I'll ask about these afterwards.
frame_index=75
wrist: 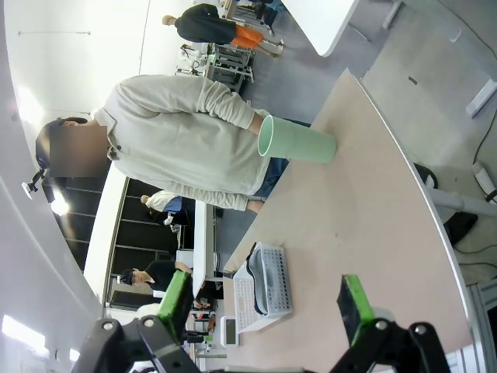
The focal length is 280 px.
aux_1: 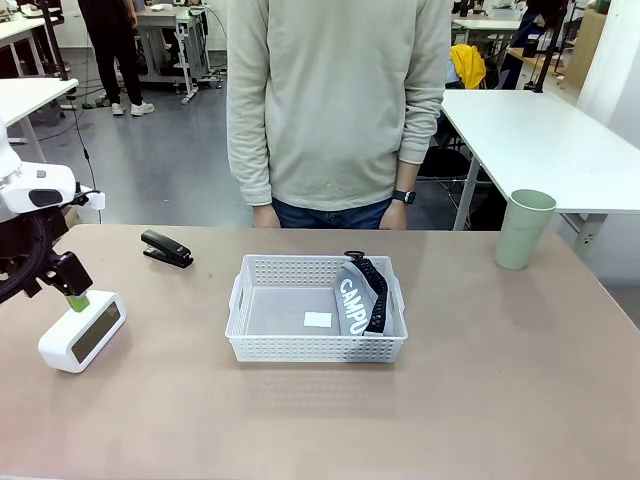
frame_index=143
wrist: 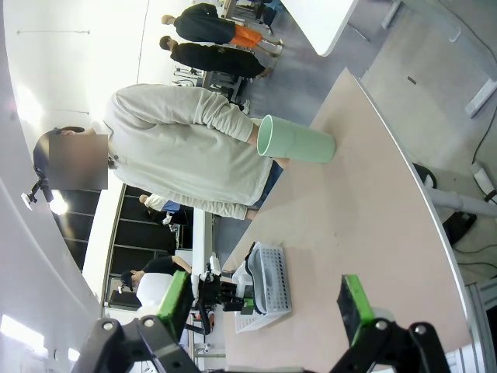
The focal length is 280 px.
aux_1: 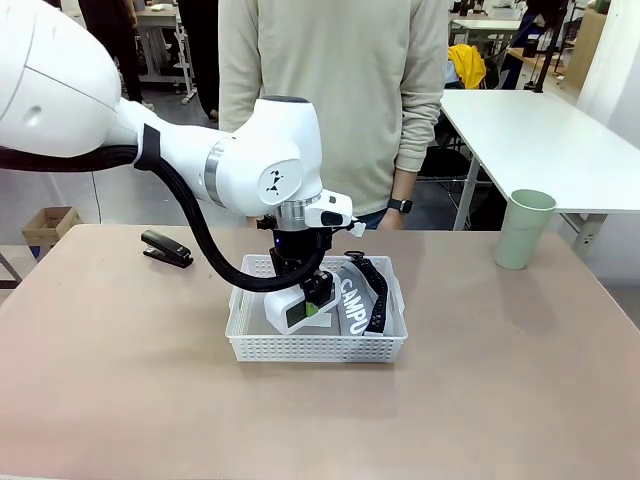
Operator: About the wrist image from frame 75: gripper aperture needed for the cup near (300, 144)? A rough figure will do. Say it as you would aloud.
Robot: seventy-four millimetres
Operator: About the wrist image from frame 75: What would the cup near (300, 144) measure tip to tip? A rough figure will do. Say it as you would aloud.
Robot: one hundred seventy-two millimetres
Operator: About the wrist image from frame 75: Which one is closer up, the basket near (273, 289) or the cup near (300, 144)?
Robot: the cup
